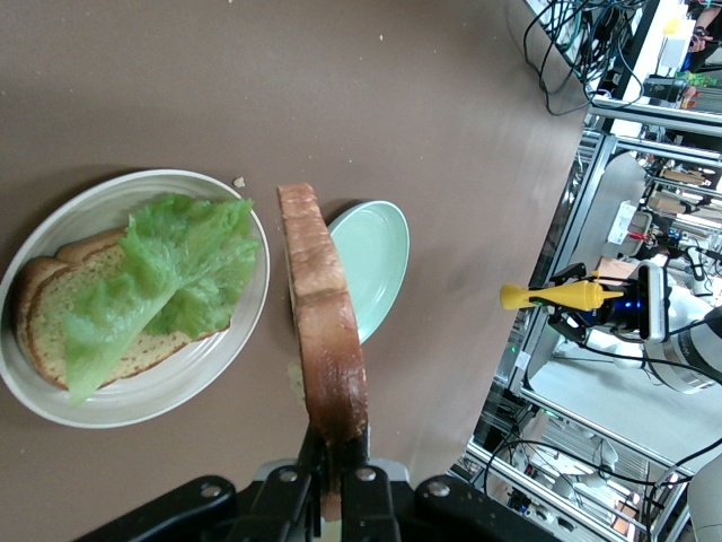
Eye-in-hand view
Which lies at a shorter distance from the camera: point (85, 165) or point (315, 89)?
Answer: point (85, 165)
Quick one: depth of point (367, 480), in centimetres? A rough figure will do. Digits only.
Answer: 11
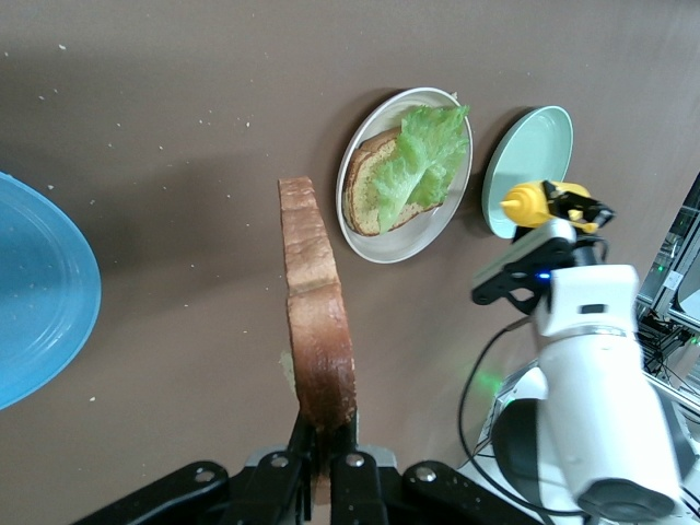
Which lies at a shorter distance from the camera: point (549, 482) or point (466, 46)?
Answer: point (549, 482)
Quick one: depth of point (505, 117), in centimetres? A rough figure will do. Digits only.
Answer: 56
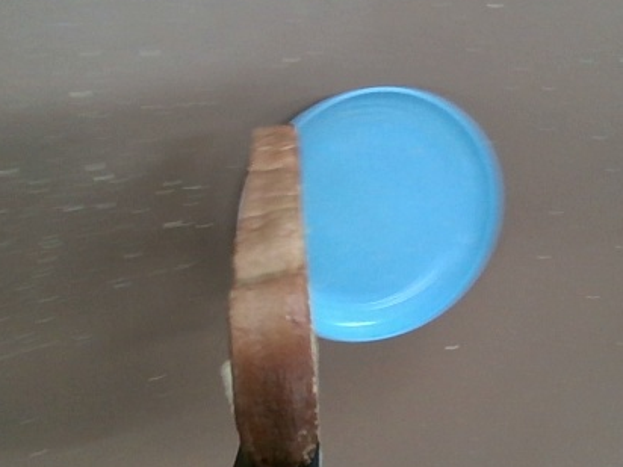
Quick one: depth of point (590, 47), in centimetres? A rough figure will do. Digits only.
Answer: 46
